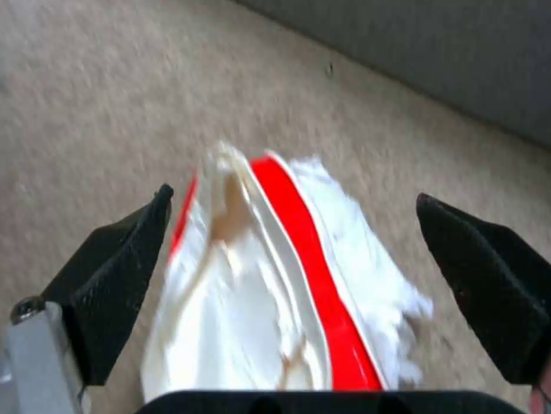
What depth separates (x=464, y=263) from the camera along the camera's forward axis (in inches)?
3.74

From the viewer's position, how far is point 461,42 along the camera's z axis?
314mm

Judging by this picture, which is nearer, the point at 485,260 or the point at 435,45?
the point at 485,260

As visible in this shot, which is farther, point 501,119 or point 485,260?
point 501,119

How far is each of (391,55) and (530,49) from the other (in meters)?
0.142

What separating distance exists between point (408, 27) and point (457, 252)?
0.281m

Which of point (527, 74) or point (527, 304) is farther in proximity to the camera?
point (527, 74)

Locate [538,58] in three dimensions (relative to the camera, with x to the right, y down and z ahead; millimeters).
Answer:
(288, -122, 313)

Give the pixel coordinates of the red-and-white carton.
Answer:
(274,291)

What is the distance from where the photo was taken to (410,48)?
1.071ft

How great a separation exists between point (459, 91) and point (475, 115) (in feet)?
0.122

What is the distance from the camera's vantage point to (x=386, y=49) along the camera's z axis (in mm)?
333

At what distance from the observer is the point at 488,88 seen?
339 mm

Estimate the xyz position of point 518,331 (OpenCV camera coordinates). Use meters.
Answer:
(0.064, 0.025, 0.075)

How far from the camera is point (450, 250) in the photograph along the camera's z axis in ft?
0.335

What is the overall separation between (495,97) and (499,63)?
34 millimetres

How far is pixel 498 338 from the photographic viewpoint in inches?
3.22

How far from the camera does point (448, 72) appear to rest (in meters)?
0.335
